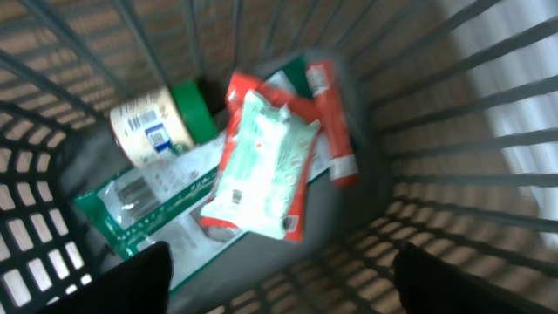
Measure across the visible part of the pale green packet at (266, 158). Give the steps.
Physical span ≈ 12.9 cm
Edge pixels: (241, 228), (286, 107)
Span in pixels = √((286 - 241)² + (228 - 107)²) = 129 px
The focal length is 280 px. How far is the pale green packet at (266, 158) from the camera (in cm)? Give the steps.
Depth = focal length · physical span / span in pixels = 280 · 12.9 / 129 = 28.0 cm
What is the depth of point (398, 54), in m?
0.290
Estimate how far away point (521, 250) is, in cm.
20.8
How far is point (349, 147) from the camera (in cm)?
35.4
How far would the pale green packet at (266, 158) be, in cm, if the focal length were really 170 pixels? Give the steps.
Depth = focal length · physical span / span in pixels = 170 · 12.9 / 129 = 17.0 cm
